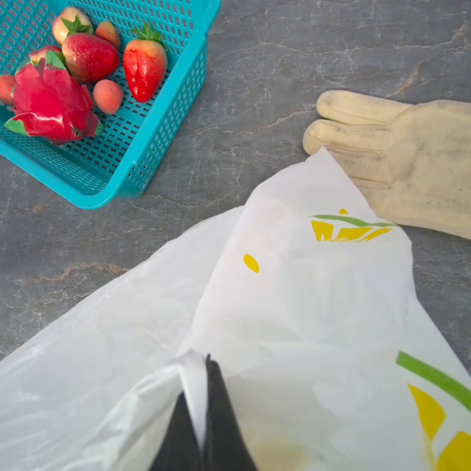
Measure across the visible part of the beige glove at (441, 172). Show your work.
Actual size: about 13.1 cm
Endpoints: (431, 228), (456, 101)
Apparent size = sqrt((456 - 431)^2 + (228 - 101)^2) = 129 px
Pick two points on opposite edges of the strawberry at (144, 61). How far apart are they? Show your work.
Actual size: about 6.0 cm
Endpoints: (123, 67), (166, 57)
Apparent size = sqrt((166 - 123)^2 + (67 - 57)^2) = 44 px
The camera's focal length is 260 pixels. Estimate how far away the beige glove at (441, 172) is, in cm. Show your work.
Distance = focal length * actual size / apparent size = 260 * 13.1 / 129 = 26.4 cm
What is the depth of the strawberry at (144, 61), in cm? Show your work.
Distance = focal length * actual size / apparent size = 260 * 6.0 / 44 = 35.5 cm
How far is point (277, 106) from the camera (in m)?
0.34
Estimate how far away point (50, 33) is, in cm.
43.4
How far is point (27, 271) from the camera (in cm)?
39.5
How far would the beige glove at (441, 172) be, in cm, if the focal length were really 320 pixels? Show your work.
Distance = focal length * actual size / apparent size = 320 * 13.1 / 129 = 32.5 cm
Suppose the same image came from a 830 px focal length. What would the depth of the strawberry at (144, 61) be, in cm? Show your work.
Distance = focal length * actual size / apparent size = 830 * 6.0 / 44 = 113.2 cm
